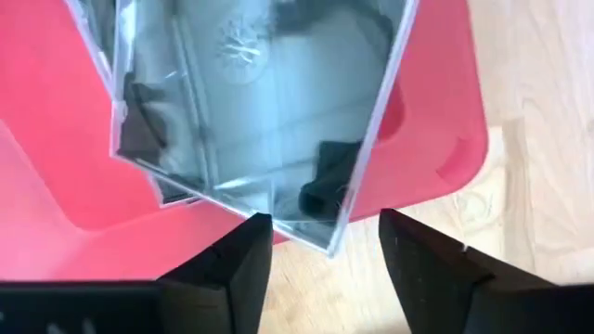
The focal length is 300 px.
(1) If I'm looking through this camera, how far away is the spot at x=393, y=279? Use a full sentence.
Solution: The spot at x=393, y=279 sits 94 mm from the camera.
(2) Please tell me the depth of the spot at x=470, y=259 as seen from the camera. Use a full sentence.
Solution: The photo places the spot at x=470, y=259 at a depth of 68 mm.
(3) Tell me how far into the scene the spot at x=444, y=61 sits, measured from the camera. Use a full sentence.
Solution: Measured from the camera, the spot at x=444, y=61 is 171 mm away.
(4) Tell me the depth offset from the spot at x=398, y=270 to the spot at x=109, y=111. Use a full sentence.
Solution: The range offset of the spot at x=109, y=111 beyond the spot at x=398, y=270 is 91 mm.
